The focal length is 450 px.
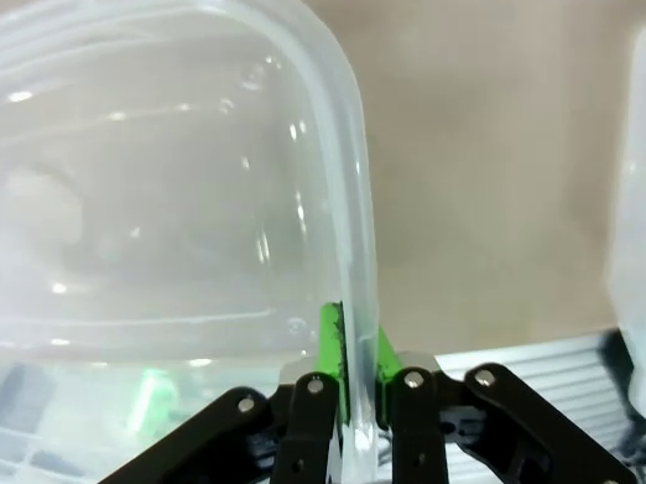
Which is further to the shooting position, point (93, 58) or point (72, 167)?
point (72, 167)

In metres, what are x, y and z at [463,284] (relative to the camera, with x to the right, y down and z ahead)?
(0.082, 0.025, 0.254)

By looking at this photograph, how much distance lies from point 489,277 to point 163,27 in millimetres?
219

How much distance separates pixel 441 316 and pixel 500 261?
0.166 feet

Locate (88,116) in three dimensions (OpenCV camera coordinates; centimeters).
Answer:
(-11.7, -6.1, 19.6)

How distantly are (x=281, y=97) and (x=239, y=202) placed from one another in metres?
0.055

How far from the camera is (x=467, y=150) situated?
21.1cm

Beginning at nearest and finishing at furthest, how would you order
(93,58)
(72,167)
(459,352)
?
(93,58) < (72,167) < (459,352)

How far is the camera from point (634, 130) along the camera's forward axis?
19.5cm

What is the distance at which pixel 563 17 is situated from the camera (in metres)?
0.171

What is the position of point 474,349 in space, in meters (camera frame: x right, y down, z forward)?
(0.100, 0.072, 0.281)

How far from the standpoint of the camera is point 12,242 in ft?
0.780

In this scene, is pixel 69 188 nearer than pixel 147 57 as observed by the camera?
No

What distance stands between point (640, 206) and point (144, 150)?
27.5 cm

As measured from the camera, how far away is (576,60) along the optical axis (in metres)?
0.181

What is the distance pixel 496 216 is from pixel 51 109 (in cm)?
24.1

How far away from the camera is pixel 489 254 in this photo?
0.794ft

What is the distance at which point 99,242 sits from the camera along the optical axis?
0.234m

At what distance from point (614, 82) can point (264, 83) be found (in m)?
0.174

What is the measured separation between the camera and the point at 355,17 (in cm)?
18.1

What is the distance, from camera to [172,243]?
0.752 ft

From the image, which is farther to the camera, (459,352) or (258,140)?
(459,352)

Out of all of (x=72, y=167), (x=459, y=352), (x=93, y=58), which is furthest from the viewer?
(x=459, y=352)
